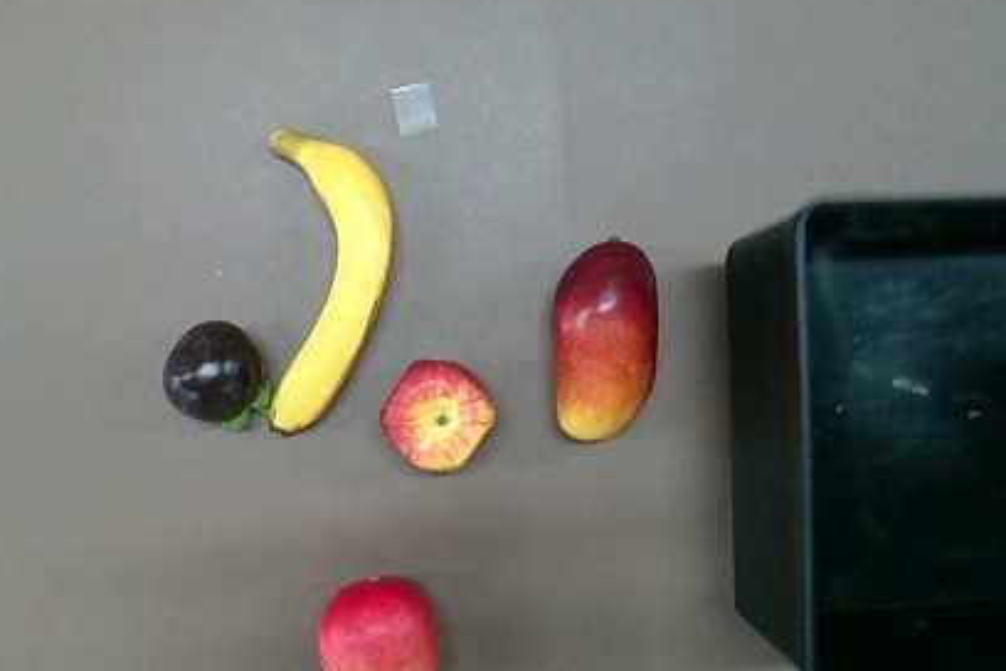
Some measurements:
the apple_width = 6 cm
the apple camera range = 56 cm
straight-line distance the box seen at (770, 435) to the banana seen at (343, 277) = 26 cm
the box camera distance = 52 cm
